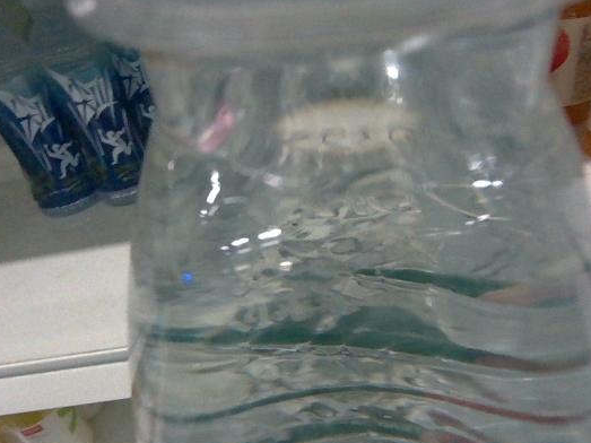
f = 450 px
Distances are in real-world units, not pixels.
Distance (the spot at pixel 43,60, the spot at pixel 119,52): 0.067 m.
depth reading for the spot at pixel 119,52: 0.444 m.
depth to the spot at pixel 38,278: 0.406 m.
est. distance the spot at pixel 17,312 to the spot at pixel 38,278: 0.044 m.
depth at the spot at pixel 17,312: 0.368 m.
